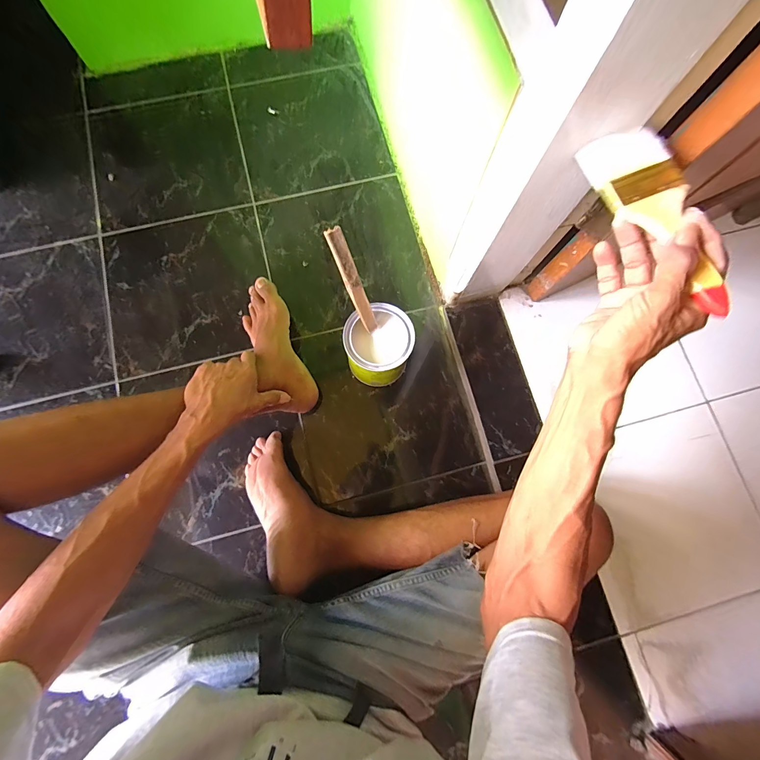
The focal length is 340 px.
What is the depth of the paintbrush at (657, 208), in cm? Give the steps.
Edge pixels: (607, 135), (724, 318)
Real span parallel to the image plane ≈ 18.2 cm
Span in pixels = √((724 - 607)² + (318 - 135)²) = 217 px
Distance from the camera = focal length × real span / span in pixels = 340 × 18.2 / 217 = 28.5 cm
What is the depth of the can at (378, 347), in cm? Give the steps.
Edge pixels: (378, 302), (378, 387)
Real span parallel to the image plane ≈ 14.1 cm
Span in pixels = 387 - 302 = 85 px
Distance from the camera = focal length × real span / span in pixels = 340 × 14.1 / 85 = 56.4 cm
